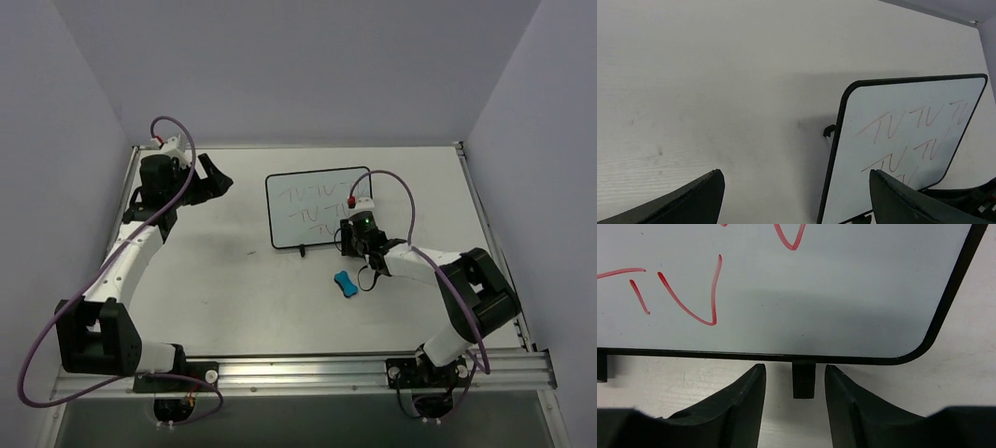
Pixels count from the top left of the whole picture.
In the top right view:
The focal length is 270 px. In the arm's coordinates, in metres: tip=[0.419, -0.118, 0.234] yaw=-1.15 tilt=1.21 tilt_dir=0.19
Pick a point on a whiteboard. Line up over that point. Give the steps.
Whiteboard: pixel (898, 148)
Spot straight below the gripper: (711, 197)
Gap right in the image ≈ 0.223 m
Gap up in the image ≈ 0.072 m
Image right, in the arm's axes = (cos(yaw), sin(yaw)) = (cos(-1.15), sin(-1.15)) = (0.408, -0.913)
Image up, in the arm's axes = (-sin(yaw), cos(yaw)) = (0.913, 0.408)
Move = gap right * image right + gap up * image up = 0.223 * (0.408, -0.913) + 0.072 * (0.913, 0.408) = (0.157, -0.174) m
Goal = tip + move = (0.419, -0.118) + (0.157, -0.174) = (0.576, -0.292) m
Distance to move = sqrt(0.157^2 + (-0.174)^2) = 0.234 m
Already lined up (within 0.02 m)? 0.234 >= 0.02, so no
